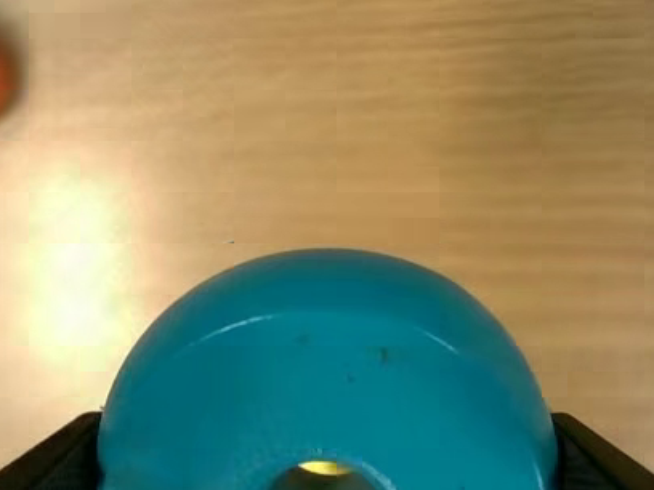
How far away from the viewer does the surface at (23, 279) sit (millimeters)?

237 millimeters or so.

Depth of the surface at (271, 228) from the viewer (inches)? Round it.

Its depth is about 9 inches.

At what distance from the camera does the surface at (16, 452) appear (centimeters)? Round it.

Depth: 26 centimeters.

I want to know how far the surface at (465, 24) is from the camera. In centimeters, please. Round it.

21 centimeters from the camera.

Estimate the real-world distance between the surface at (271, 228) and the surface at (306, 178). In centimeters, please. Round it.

Just about 2 centimeters.

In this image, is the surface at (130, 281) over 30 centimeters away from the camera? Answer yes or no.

no

